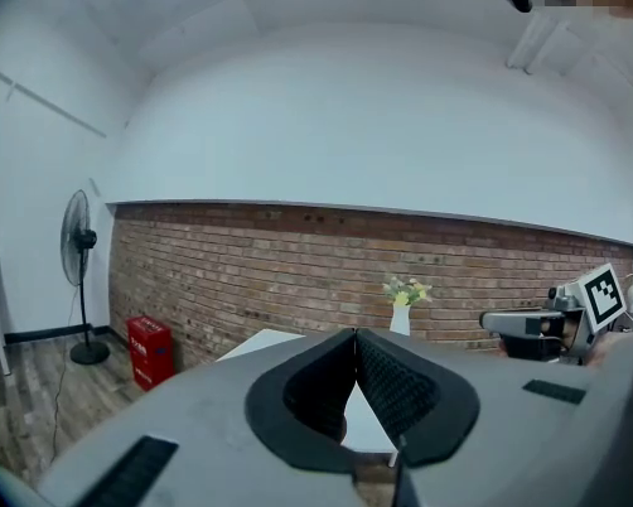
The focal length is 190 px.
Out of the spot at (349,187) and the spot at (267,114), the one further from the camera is the spot at (267,114).
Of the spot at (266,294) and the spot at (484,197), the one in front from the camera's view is the spot at (484,197).
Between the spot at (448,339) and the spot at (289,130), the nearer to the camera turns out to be the spot at (448,339).
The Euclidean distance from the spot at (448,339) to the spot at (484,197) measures seventy-nine centimetres.
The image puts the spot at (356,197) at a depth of eighty-six centimetres.
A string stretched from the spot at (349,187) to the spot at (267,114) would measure seventy-four centimetres.
